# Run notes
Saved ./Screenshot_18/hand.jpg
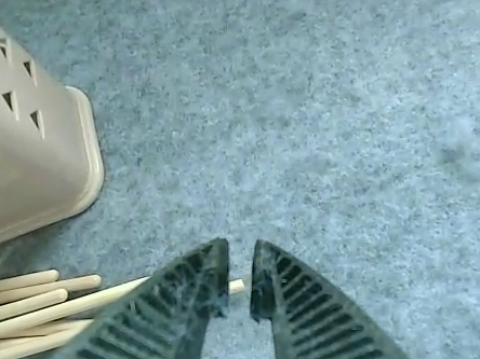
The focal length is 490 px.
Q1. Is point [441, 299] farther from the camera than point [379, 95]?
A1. No

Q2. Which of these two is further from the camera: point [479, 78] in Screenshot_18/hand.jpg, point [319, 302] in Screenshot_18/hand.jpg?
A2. Point [479, 78] in Screenshot_18/hand.jpg

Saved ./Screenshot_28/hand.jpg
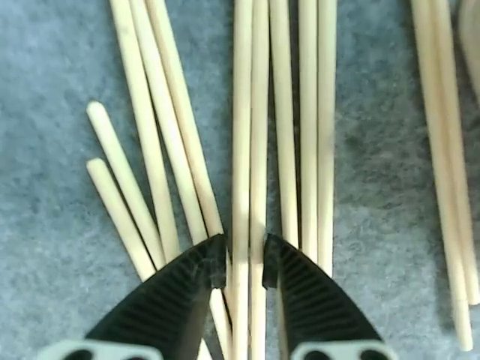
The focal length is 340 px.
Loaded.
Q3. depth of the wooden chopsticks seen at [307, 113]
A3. Approximately 11.4 centimeters

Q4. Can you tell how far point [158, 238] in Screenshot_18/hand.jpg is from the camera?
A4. Approximately 22.0 centimeters

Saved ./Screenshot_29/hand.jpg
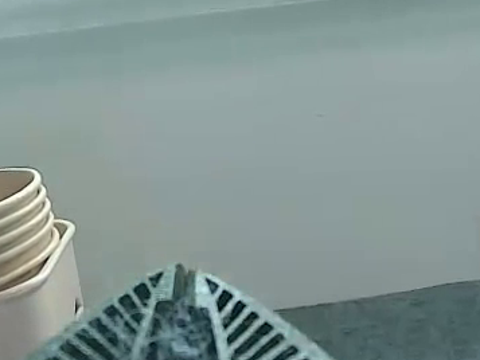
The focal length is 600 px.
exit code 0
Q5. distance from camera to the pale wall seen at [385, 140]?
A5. Approximately 46.9 centimeters

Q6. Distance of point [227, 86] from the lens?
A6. Approximately 45.1 centimeters

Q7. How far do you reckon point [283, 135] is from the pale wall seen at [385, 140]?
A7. Approximately 7.9 centimeters

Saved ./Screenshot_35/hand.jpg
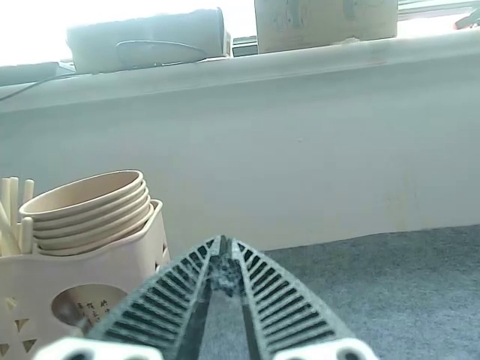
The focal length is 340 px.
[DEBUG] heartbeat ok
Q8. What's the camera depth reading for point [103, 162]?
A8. Approximately 45.7 centimeters

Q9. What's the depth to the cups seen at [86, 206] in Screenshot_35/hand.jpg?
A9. Approximately 18.7 centimeters

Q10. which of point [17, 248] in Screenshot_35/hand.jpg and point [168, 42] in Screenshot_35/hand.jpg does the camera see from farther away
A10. Point [168, 42] in Screenshot_35/hand.jpg

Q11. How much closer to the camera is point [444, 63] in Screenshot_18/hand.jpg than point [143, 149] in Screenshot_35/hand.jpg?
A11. 24.0 centimeters

